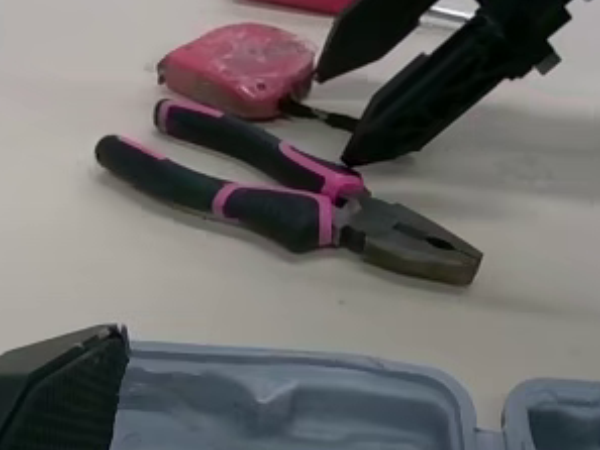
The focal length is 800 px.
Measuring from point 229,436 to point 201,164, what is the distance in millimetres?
140

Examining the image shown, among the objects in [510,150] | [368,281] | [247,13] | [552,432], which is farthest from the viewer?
[247,13]

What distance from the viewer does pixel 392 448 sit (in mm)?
216

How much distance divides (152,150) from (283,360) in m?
0.121

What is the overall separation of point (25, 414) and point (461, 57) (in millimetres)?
261

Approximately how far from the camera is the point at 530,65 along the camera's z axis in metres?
0.307

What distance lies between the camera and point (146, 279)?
0.911 ft

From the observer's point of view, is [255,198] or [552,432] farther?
[255,198]

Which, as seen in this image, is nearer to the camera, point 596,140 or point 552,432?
point 552,432

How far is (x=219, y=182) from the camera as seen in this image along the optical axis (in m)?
0.306

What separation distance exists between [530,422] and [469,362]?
0.035m

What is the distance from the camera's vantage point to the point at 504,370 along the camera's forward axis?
25.0 cm

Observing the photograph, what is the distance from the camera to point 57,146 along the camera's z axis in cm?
33.5

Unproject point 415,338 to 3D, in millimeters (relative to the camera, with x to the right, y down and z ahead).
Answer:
(38, 37, 260)

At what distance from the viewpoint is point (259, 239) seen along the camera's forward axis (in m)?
0.295

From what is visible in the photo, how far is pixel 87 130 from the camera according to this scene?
34.5 cm

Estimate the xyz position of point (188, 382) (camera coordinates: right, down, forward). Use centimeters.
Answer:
(-3.2, 4.5, 22.7)

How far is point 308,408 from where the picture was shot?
8.83 inches

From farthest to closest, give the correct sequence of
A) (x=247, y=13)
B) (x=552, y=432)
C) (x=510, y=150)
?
(x=247, y=13) > (x=510, y=150) > (x=552, y=432)

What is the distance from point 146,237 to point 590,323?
16.1cm

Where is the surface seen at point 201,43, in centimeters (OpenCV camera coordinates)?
(-4.6, -8.4, 37.9)

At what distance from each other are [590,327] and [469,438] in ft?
0.254

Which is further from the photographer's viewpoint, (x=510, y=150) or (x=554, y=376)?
(x=510, y=150)
